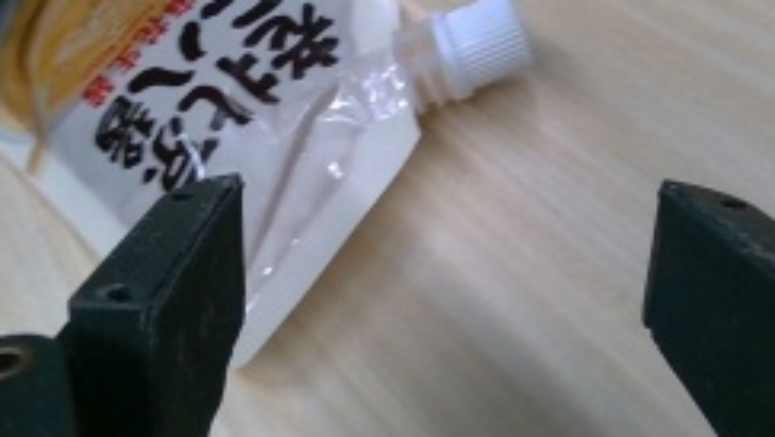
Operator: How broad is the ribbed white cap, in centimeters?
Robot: approx. 1.8 centimetres
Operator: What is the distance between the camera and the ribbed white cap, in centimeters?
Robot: approx. 14.9 centimetres
